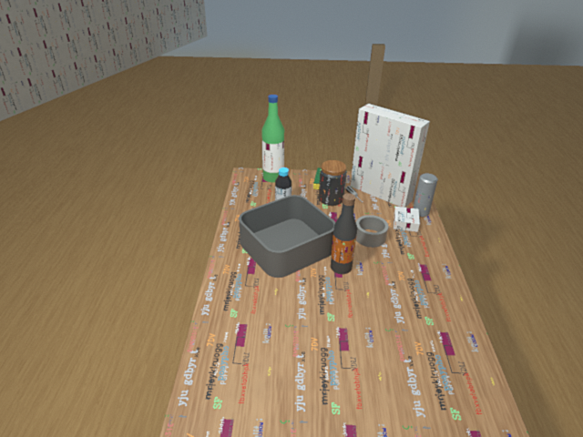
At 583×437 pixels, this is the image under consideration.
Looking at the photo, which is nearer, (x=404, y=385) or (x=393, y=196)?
(x=404, y=385)

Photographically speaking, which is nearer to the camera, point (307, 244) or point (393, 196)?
point (307, 244)

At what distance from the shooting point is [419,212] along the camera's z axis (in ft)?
4.592

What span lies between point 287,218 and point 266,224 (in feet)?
0.253

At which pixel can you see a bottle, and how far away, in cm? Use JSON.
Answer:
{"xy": [282, 184], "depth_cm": 137.2}

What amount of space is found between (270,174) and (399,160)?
0.445 meters

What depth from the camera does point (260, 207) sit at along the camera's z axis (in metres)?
1.285

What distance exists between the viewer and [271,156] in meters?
1.502

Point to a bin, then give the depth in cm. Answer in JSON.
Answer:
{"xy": [284, 233], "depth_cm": 132.5}

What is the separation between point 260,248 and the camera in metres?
1.159

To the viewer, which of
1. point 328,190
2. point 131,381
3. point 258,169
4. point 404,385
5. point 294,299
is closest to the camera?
point 404,385

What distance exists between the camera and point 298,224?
4.470 ft

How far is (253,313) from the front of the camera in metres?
1.073

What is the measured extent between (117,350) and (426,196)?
1.537 metres

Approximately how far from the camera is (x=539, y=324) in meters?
2.191

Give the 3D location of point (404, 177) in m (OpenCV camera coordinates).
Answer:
(0.356, -0.130, 1.391)

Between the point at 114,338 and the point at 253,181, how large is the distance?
1.108 m

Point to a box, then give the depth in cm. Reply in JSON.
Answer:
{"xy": [388, 154], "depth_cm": 139.1}

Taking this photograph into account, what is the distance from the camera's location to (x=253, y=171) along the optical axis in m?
1.623

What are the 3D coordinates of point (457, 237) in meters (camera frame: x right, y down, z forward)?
(1.027, 0.115, 2.741)
